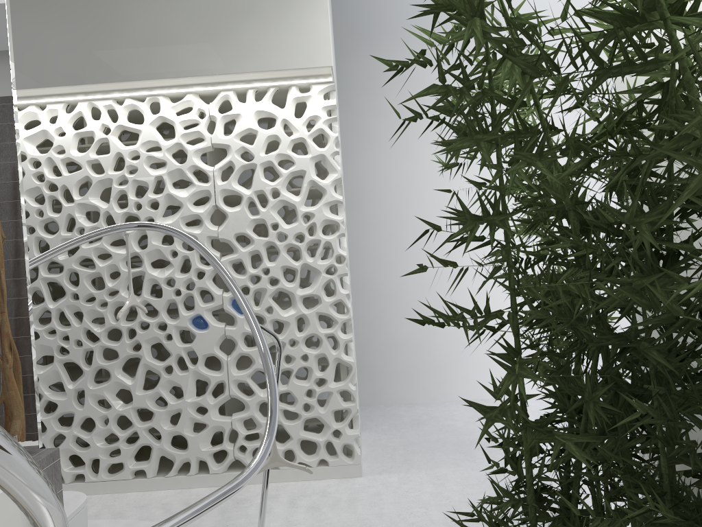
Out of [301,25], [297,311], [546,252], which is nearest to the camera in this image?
[546,252]

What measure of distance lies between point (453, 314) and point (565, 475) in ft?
3.01

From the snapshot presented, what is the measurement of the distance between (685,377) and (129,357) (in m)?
4.05

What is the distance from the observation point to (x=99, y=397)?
484 centimetres

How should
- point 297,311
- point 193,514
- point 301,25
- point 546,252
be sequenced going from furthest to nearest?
point 297,311 → point 301,25 → point 546,252 → point 193,514

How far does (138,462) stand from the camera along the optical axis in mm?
4855

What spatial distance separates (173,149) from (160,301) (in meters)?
1.20

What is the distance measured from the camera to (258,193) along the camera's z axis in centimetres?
483

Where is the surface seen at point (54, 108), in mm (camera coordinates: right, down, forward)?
(-2339, -1219, 4796)

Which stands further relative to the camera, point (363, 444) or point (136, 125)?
point (363, 444)

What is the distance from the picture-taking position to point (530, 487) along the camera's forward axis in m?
2.06

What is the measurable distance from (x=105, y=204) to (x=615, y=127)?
12.9ft

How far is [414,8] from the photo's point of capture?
7.02 meters

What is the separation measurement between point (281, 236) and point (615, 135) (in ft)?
17.4

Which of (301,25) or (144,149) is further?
(144,149)

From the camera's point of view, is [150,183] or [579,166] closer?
[579,166]

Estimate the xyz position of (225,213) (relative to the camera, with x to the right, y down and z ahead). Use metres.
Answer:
(-0.99, -0.39, 4.82)

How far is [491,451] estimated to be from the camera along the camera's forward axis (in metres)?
5.17

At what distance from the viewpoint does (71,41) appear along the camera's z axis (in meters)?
4.39

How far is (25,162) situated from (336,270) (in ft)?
8.52

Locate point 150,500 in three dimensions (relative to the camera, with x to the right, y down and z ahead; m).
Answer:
(-1.52, 1.80, 4.61)

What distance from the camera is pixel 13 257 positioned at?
2.55 m

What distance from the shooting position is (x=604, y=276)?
1.86 metres
